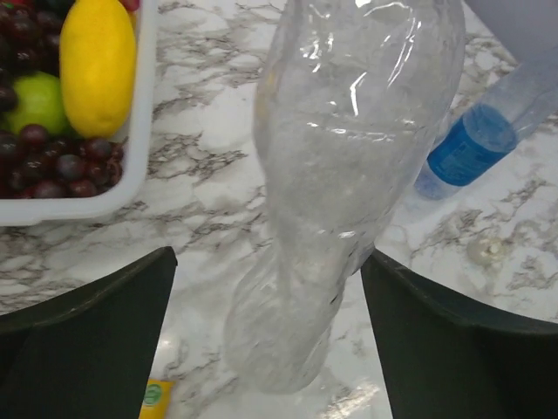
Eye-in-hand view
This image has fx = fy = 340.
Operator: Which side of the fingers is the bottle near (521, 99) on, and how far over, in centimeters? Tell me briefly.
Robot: Looks like 22.6 cm right.
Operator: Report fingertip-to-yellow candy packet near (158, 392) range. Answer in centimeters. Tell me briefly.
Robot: Close to 18.1 cm.
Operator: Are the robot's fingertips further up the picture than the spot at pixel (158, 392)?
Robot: Yes.
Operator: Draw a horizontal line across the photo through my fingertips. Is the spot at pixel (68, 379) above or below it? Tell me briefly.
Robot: In the photo, the spot at pixel (68, 379) is below the fingertips.
